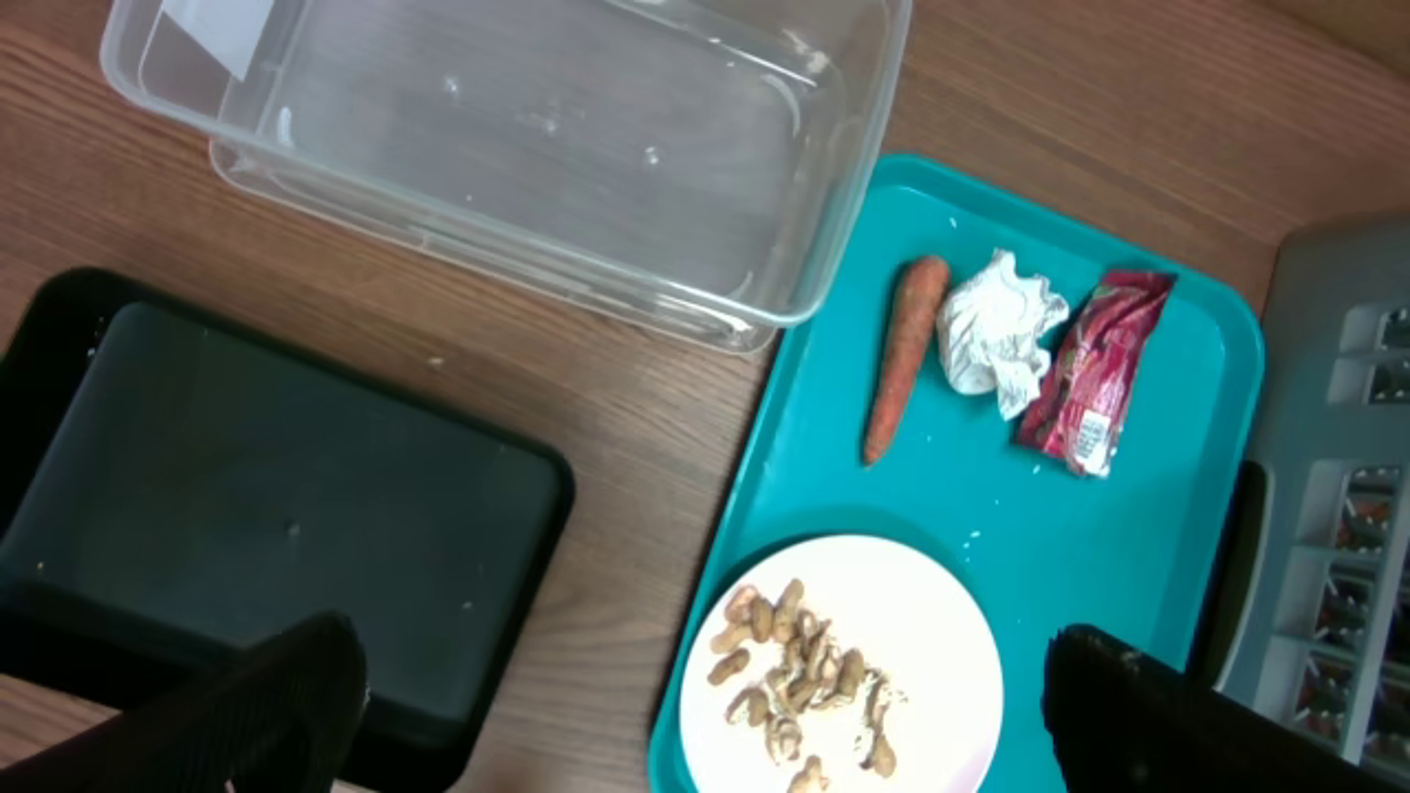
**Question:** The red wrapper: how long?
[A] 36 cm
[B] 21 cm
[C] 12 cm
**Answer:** C

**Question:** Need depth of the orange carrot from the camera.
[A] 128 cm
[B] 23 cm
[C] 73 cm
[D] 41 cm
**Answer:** D

